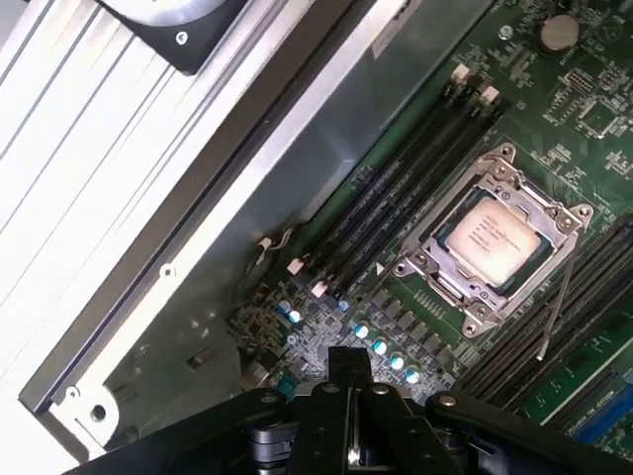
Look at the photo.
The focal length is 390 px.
(1) Relative to the camera, is the cpu cover at <512, 196> nearer than the spot at <326, 89>? Write 1 for yes and 0 for no.
Solution: 0
(2) Relative to the camera, is the spot at <139, 270> nearer than the spot at <420, 460>? Write 1 for yes and 0 for no.
Solution: 0
(3) Relative to the camera, is the spot at <154, 426> nearer than the spot at <584, 456>? Write 1 for yes and 0 for no.
Solution: 0
